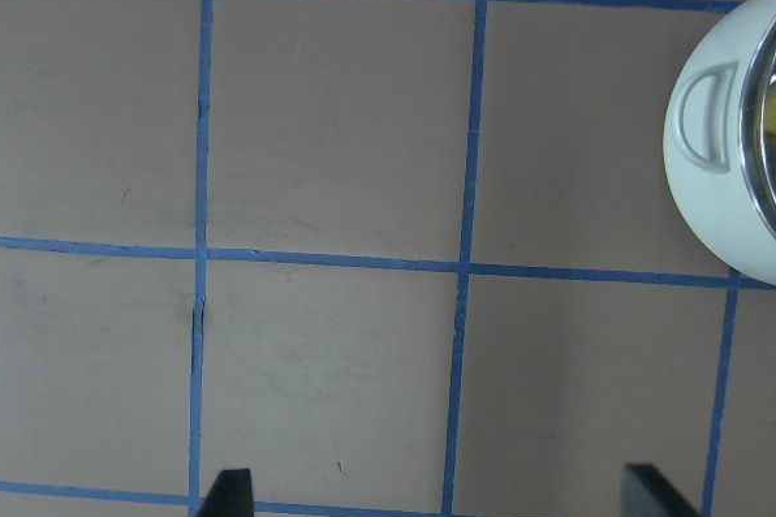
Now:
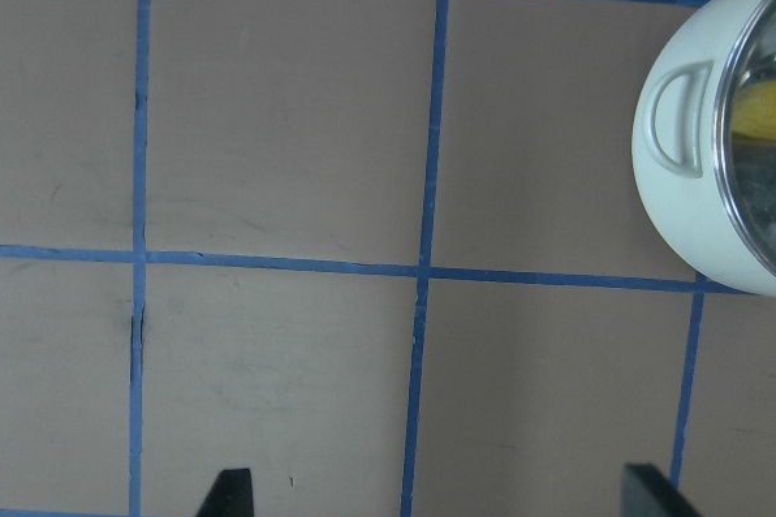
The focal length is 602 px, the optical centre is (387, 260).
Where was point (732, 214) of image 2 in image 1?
[760, 207]
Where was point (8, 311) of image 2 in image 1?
[82, 304]
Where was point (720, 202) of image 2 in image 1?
[748, 196]
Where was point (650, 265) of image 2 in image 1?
[683, 260]
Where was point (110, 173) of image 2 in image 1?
[174, 177]
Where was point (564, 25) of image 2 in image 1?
[597, 33]
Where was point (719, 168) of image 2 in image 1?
[746, 163]
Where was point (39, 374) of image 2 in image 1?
[109, 362]
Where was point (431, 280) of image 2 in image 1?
[471, 276]
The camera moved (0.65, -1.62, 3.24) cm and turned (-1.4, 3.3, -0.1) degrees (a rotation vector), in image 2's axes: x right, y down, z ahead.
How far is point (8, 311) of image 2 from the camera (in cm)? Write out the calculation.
Match in image 1: (82, 304)
Lens distortion: small
Corrected for the turn = (82, 304) rotated by (1.4, -3.3, 0.1) degrees = (38, 290)
Shift in x = 38 - 8 = 30 px
Pixels from centre = 38 - 387 = -349 px
Depth = (focal length × move right - pixels from centre × move ahead) / shift = (602 × 0.65 - (-349) × 3.24) / 30 = (391.3 - (-1130.76)) / 30 = 1522.06 / 30 = 50.7 cm
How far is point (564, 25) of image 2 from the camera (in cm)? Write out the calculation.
Match in image 1: (597, 33)
Lens distortion: small
Corrected for the turn = (597, 33) rotated by (1.4, -3.3, 0.1) degrees = (561, 21)
Shift in y = 21 - 25 = -4 px, too small to triangulate
Depth by eye ≈ 49.2 cm
